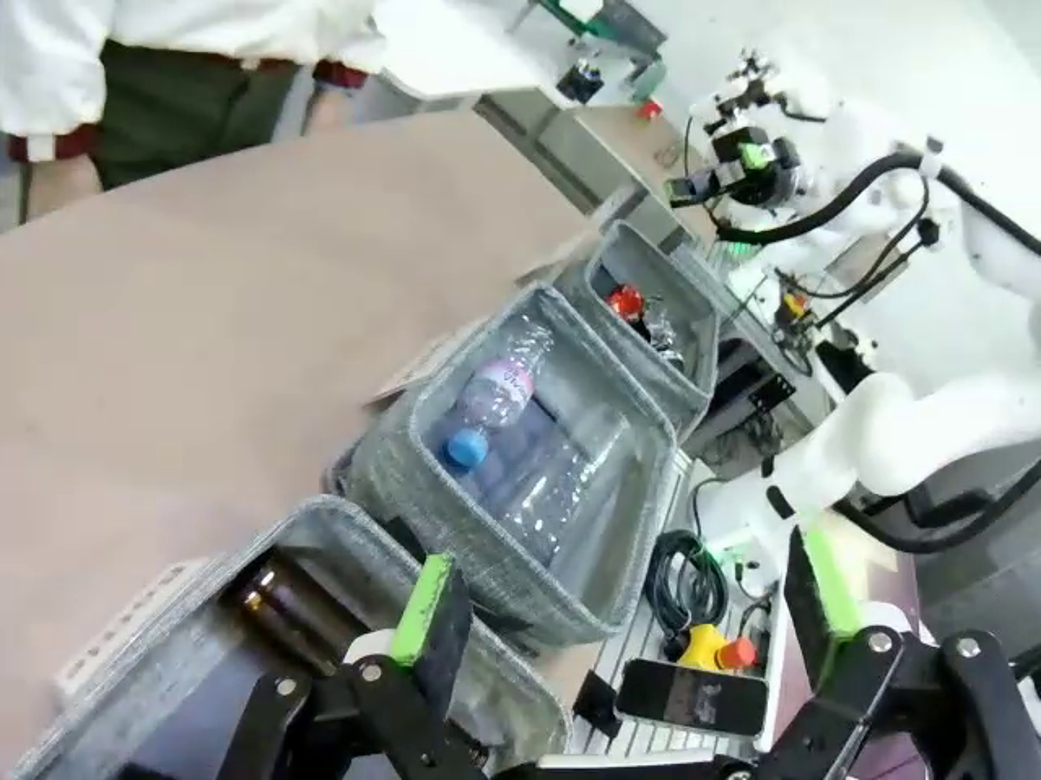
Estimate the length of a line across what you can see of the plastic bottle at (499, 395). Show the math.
Actual size ≈ 6.1 cm
Endpoints: (471, 376), (522, 411)
Apparent size = √((522 − 471)² + (411 − 376)²) = 62 px
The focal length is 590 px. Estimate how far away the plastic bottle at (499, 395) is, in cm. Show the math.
Depth = focal length × actual size ÷ apparent size = 590 × 6.1 ÷ 62 = 58.0 cm
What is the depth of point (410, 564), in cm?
33.3
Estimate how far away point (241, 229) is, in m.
0.489
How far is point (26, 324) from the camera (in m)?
0.313
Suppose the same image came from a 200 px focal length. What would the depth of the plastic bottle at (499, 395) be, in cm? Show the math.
Depth = focal length × actual size ÷ apparent size = 200 × 6.1 ÷ 62 = 19.7 cm
